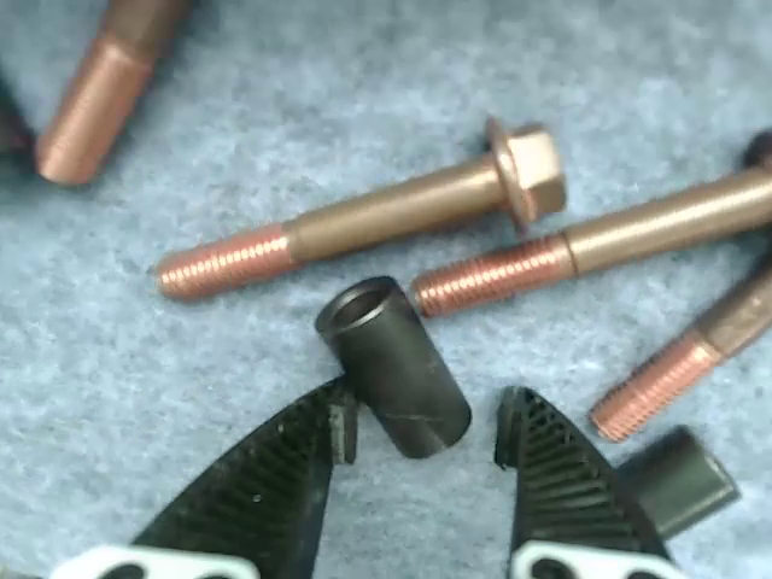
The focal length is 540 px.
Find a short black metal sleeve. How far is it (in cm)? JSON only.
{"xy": [370, 326], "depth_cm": 9.5}
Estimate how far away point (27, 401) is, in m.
0.120
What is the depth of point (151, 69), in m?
0.085
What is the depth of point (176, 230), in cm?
10.3
